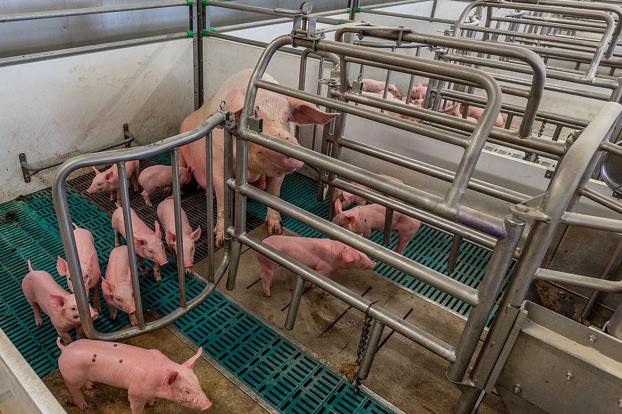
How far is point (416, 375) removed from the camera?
7.25ft

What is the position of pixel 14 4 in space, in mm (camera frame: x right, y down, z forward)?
(-2368, -1618, 3436)

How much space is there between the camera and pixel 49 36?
12.3ft

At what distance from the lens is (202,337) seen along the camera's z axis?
230 cm

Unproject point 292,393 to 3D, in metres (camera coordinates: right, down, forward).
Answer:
(-0.09, 0.88, 2.04)

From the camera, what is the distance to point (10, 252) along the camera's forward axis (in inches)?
109

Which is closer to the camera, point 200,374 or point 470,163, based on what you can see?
point 470,163

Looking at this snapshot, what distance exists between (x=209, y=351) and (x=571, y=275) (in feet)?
5.51

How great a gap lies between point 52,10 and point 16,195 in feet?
5.35

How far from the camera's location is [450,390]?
7.09 ft

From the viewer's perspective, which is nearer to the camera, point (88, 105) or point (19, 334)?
point (19, 334)

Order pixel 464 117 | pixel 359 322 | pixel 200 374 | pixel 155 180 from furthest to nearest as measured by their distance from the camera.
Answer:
pixel 464 117 → pixel 155 180 → pixel 359 322 → pixel 200 374

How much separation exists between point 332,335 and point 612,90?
9.08 ft

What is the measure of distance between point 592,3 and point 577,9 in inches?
6.1

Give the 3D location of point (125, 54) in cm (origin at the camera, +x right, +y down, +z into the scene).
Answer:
(-161, -132, 374)

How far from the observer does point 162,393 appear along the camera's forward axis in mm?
1736

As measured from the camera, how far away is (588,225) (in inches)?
49.2

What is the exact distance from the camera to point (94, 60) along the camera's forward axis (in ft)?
11.6

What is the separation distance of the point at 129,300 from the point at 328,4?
22.3 feet

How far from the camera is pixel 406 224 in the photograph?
2.97 meters

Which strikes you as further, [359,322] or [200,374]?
[359,322]

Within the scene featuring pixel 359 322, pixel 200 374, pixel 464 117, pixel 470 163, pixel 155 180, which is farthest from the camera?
pixel 464 117

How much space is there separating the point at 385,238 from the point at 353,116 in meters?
1.17
